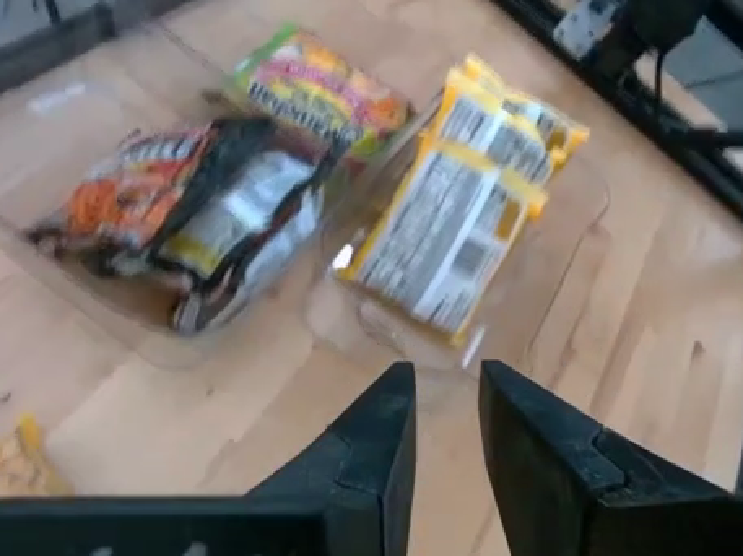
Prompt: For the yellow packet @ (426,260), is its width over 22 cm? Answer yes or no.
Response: No

